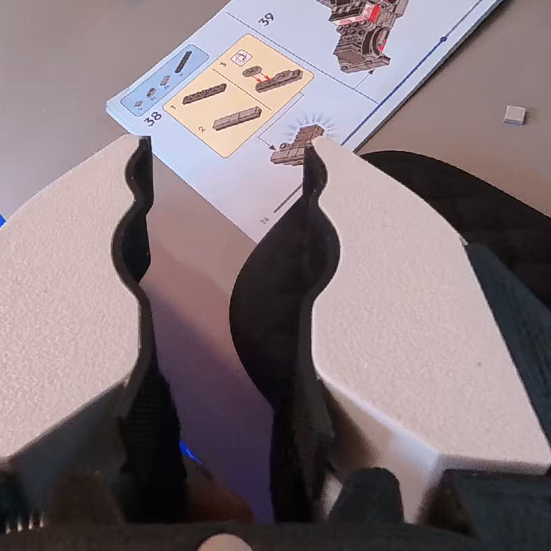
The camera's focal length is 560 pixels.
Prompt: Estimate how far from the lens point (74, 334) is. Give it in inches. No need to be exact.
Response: 3 in.

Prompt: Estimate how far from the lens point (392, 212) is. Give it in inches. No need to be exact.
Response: 4 in.

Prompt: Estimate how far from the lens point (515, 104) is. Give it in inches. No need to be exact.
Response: 11 in.

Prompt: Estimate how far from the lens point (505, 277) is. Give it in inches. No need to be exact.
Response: 4 in.

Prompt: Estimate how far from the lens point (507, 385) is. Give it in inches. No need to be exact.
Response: 3 in.

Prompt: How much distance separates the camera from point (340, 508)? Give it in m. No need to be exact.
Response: 0.06 m.

